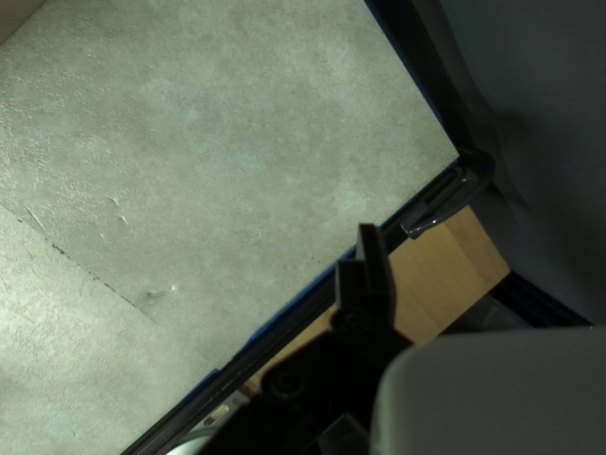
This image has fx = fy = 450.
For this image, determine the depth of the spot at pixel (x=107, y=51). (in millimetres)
316 mm
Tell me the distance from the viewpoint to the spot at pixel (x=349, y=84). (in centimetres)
36.9 cm
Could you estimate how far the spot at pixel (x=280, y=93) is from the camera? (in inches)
14.0 in
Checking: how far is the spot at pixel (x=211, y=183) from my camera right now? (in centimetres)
36.7 cm
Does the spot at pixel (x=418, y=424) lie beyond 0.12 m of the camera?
no
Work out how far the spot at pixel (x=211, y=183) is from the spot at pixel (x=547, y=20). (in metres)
0.282 m
